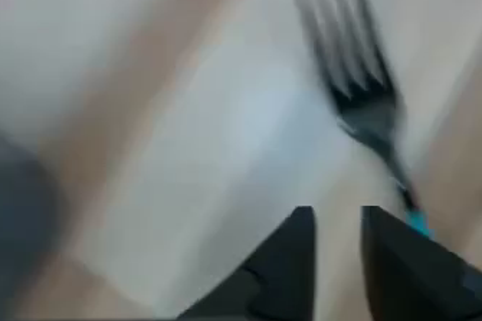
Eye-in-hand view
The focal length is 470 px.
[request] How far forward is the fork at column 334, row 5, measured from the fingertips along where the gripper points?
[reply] Around 111 mm forward.
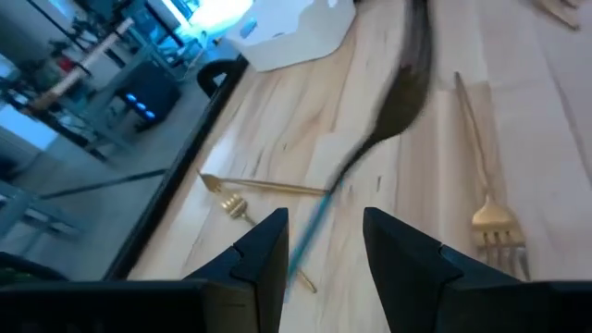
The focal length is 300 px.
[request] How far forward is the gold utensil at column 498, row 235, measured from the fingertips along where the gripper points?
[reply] Around 72 mm forward.
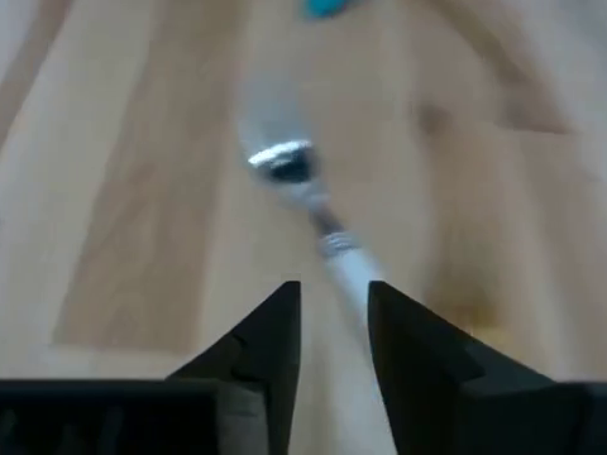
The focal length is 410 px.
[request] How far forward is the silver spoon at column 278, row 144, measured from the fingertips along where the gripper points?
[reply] Around 91 mm forward.
